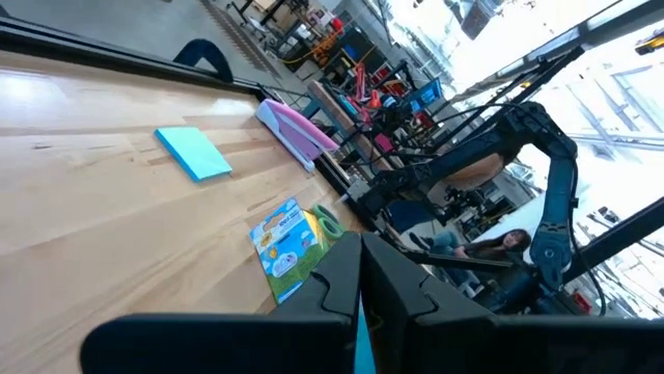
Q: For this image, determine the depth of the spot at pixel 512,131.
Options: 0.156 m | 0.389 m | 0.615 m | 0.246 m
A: 0.615 m
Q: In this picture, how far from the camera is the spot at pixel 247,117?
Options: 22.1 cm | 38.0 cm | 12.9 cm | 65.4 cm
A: 65.4 cm
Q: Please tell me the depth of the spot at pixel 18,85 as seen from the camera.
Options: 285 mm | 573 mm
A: 285 mm
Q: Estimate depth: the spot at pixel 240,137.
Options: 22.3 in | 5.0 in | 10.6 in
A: 22.3 in
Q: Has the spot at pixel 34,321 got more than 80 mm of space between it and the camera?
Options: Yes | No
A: Yes
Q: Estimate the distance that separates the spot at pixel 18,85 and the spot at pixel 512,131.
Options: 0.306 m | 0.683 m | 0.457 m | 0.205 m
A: 0.683 m
